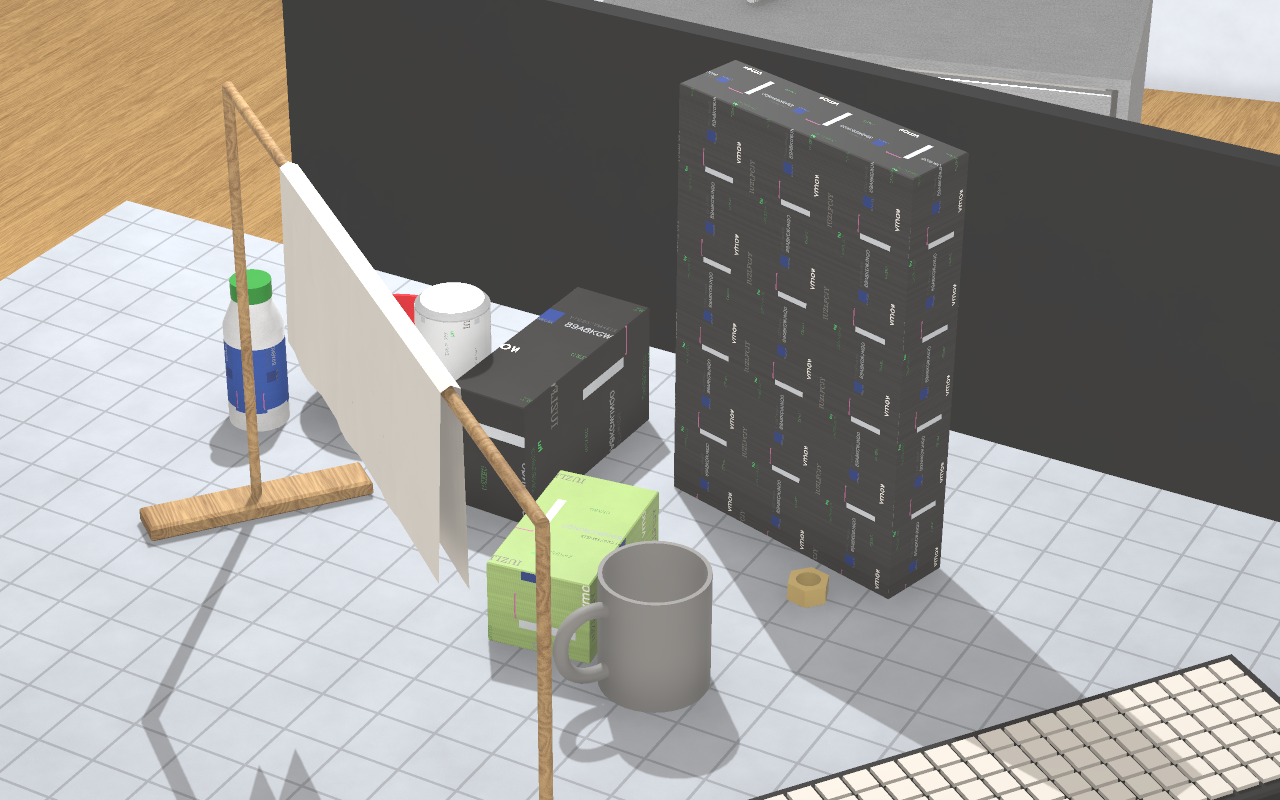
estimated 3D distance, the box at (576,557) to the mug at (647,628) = 0.09 m
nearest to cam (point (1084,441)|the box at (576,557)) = the box at (576,557)
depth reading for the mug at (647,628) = 1.82 m
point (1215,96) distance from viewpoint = 4.37 m
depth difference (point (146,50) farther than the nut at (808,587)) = 2.54 m
